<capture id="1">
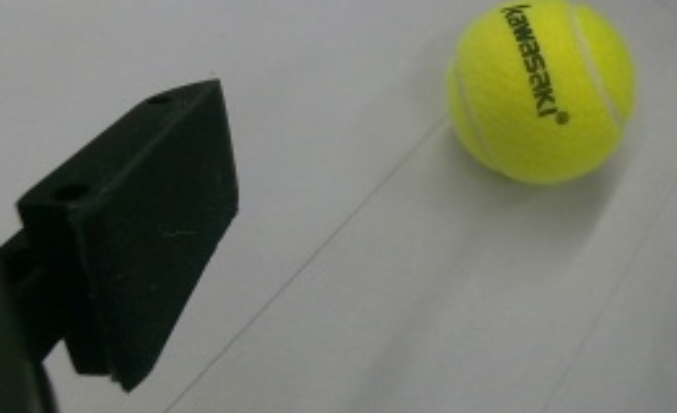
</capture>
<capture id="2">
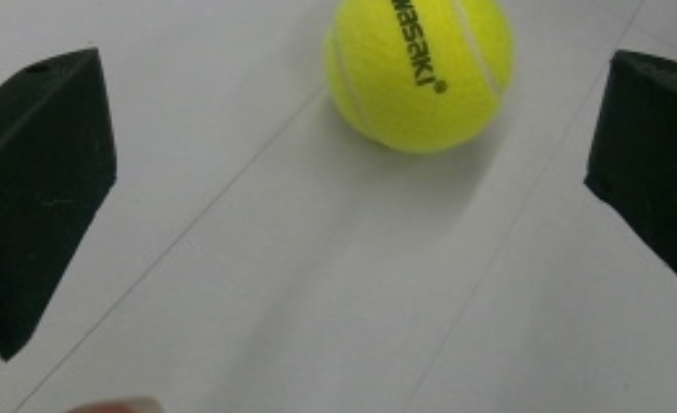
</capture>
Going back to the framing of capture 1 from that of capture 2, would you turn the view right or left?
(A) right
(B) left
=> (B) left
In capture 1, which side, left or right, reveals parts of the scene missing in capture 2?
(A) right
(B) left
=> (B) left
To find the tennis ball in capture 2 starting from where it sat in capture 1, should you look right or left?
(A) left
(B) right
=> (A) left
